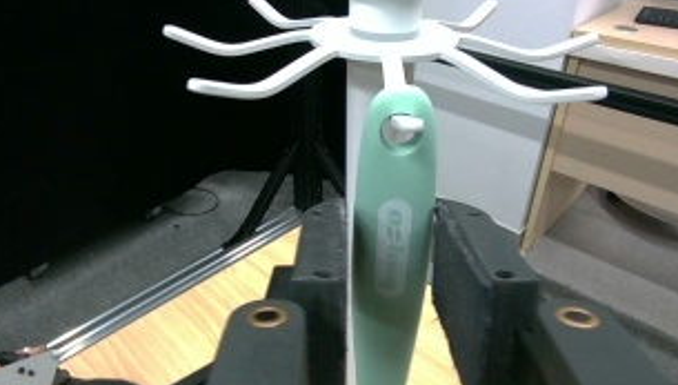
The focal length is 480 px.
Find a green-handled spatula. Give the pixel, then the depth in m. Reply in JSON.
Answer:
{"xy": [392, 277], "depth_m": 0.113}

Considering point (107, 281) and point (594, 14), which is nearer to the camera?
point (594, 14)

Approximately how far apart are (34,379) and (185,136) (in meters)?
1.444

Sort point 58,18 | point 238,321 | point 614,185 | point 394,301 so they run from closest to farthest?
1. point 238,321
2. point 394,301
3. point 58,18
4. point 614,185

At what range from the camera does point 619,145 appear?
1.328m

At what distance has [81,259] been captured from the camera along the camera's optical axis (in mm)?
1673

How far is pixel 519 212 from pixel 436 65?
22.04 inches

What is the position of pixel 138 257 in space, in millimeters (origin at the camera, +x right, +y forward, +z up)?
(-697, 1692, -226)

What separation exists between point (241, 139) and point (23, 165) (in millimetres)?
764

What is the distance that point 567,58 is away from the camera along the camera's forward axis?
1323 millimetres

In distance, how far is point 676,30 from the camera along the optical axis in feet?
4.148

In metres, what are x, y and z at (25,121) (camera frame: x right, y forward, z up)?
(-0.838, 1.312, 0.190)

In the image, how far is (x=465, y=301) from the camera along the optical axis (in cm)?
8.2

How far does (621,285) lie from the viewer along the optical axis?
1532 millimetres

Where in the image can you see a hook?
(403, 125)

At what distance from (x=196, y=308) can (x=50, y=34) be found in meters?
1.031

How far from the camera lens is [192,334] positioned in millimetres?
574

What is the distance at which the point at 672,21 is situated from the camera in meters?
1.287

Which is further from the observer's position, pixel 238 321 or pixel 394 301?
pixel 394 301
